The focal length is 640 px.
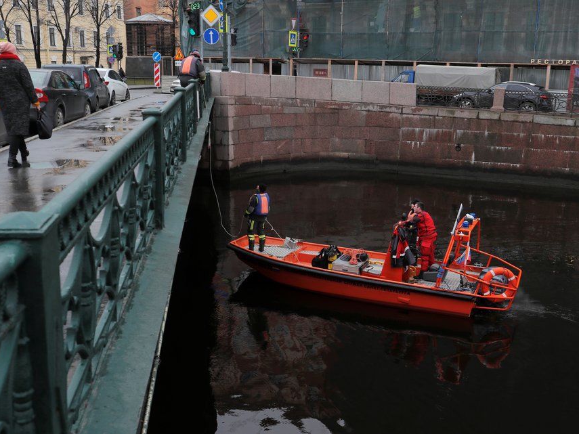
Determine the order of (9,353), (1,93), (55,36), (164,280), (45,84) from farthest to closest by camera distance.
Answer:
(55,36)
(45,84)
(1,93)
(164,280)
(9,353)

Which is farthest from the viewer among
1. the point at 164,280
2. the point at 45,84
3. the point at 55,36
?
the point at 55,36

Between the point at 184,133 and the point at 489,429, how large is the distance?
547 centimetres

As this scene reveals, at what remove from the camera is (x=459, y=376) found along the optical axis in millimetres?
9538

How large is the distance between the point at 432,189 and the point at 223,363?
46.2 ft

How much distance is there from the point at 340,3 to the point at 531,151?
14.6 m

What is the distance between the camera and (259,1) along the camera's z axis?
3409 cm

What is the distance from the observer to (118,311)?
3.51m

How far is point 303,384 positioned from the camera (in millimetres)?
9025

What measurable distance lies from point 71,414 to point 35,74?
13.3m

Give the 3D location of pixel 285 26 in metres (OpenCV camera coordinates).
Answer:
(-0.21, -10.00, 33.69)

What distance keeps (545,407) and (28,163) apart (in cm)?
748

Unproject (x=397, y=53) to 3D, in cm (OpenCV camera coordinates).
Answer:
(541, -818, 3216)

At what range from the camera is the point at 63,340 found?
2.19 m

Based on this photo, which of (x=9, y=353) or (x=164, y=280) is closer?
(x=9, y=353)

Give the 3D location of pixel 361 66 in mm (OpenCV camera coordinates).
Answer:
(3713, -7705, 32991)

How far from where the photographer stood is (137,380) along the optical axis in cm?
304

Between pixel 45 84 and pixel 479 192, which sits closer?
pixel 45 84

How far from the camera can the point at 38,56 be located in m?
37.4

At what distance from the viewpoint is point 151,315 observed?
3806mm

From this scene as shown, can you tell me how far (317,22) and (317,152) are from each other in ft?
40.1

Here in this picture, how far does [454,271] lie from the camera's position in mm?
10938

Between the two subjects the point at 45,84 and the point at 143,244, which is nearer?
the point at 143,244
